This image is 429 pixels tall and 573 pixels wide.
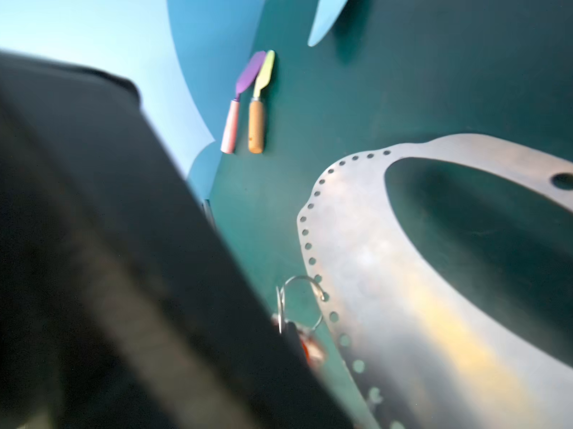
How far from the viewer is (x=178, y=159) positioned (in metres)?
0.62

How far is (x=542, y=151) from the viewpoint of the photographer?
0.11m

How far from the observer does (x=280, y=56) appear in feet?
1.23

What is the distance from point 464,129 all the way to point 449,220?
0.05 meters

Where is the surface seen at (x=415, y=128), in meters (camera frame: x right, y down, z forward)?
(0.087, -0.055, 0.162)

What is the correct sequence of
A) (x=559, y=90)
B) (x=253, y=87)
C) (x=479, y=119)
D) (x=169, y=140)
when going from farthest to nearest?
(x=169, y=140) > (x=253, y=87) > (x=479, y=119) > (x=559, y=90)

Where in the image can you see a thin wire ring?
(301,297)

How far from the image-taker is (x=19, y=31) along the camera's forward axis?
1.345 feet

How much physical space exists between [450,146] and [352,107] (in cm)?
9.9

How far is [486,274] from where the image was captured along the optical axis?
0.12m

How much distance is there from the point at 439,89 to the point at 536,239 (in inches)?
3.76

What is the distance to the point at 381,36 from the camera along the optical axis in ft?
0.65

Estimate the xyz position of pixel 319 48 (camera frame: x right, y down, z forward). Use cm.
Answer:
(3.9, -18.8, 27.8)

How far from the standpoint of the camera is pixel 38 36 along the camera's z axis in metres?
0.42

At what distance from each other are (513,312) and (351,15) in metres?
0.26

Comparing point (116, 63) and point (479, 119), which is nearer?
point (479, 119)

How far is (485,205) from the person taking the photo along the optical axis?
126mm

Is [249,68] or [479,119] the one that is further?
[249,68]
